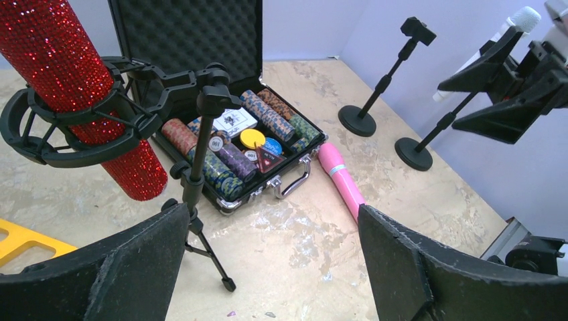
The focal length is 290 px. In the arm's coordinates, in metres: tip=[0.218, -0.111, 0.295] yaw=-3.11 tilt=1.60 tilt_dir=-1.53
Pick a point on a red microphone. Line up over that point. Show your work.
Red microphone: at (48, 50)
Spot straight below the gripper: below the image
Gap right in the image ≈ -0.124 m
Gap up in the image ≈ 0.052 m
Image right, in the arm's axes = (cos(yaw), sin(yaw)) = (cos(-3.11), sin(-3.11)) = (-1.000, -0.032)
Image up, in the arm's axes = (-sin(yaw), cos(yaw)) = (0.032, -1.000)
Move = gap right × image right + gap up × image up = -0.124 × (-1.000, -0.032) + 0.052 × (0.032, -1.000) = (0.126, -0.048) m
Target = tip + move = (0.218, -0.111) + (0.126, -0.048) = (0.344, -0.159) m
Length of the move = √(0.126² + (-0.048)²) = 0.135 m
Lined up to begin with (within 0.02 m)? 0.135 ≥ 0.02, so no
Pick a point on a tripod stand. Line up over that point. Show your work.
Tripod stand: at (216, 99)
Spot straight below the gripper: below the image
Gap right in the image ≈ -0.043 m
Gap up in the image ≈ 0.079 m
Image right, in the arm's axes = (cos(yaw), sin(yaw)) = (cos(-3.11), sin(-3.11)) = (-1.000, -0.032)
Image up, in the arm's axes = (-sin(yaw), cos(yaw)) = (0.032, -1.000)
Move = gap right × image right + gap up × image up = -0.043 × (-1.000, -0.032) + 0.079 × (0.032, -1.000) = (0.046, -0.078) m
Target = tip + move = (0.218, -0.111) + (0.046, -0.078) = (0.264, -0.189) m
Length of the move = √(0.046² + (-0.078)²) = 0.091 m
Lined up to begin with (within 0.02 m)? 0.091 ≥ 0.02, so no
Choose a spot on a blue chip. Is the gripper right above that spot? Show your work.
Blue chip: at (272, 146)
Spot straight below the gripper: below the image
Gap right in the image ≈ 0.074 m
Gap up in the image ≈ 0.336 m
Image right, in the arm's axes = (cos(yaw), sin(yaw)) = (cos(-3.11), sin(-3.11)) = (-1.000, -0.032)
Image up, in the arm's axes = (-sin(yaw), cos(yaw)) = (0.032, -1.000)
Move = gap right × image right + gap up × image up = 0.074 × (-1.000, -0.032) + 0.336 × (0.032, -1.000) = (-0.063, -0.338) m
Target = tip + move = (0.218, -0.111) + (-0.063, -0.338) = (0.155, -0.449) m
Length of the move = √((-0.063)² + (-0.338)²) = 0.344 m
Lined up (within 0.02 m)? 0.344 ≥ 0.02, so no
